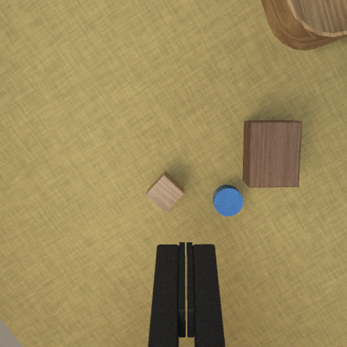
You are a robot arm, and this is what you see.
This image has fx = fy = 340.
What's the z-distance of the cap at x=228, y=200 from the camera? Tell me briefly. Its depth is about 291 mm.
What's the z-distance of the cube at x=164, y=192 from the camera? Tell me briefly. Its depth is about 283 mm.
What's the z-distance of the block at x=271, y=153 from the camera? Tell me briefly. Its depth is about 266 mm.
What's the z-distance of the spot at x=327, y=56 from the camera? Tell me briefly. Its depth is about 282 mm.
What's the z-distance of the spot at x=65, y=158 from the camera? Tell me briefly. Its depth is about 302 mm.
